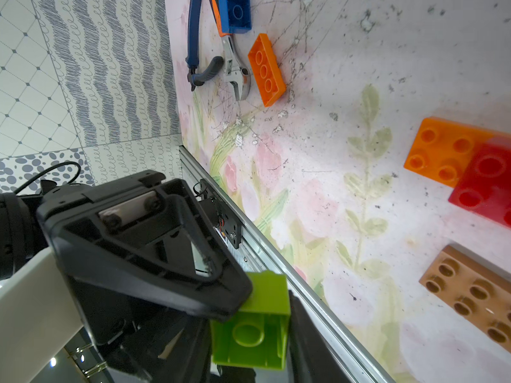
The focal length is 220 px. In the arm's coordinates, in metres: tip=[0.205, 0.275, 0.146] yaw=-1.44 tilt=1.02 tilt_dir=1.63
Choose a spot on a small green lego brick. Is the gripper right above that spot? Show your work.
Small green lego brick: pixel (250, 331)
Going straight down, the gripper lands at: (246, 309)
Offset right in the picture ~ 0.008 m
Offset up in the picture ~ -0.001 m
Picture right, in the arm's axes = (cos(yaw), sin(yaw)) = (cos(-1.44), sin(-1.44)) = (0.130, -0.991)
Picture up, in the arm's axes = (-sin(yaw), cos(yaw)) = (0.991, 0.130)
Move = offset right * picture right + offset up * picture up = 0.008 * (0.130, -0.991) + (-0.001) * (0.991, 0.130) = (0.000, -0.008) m
Target = tip + move = (0.205, 0.275) + (0.000, -0.008) = (0.205, 0.267) m
Length of the move = sqrt(0.000**2 + (-0.008)**2) = 0.008 m
Lined up (within 0.02 m)? 0.008 < 0.02, so yes
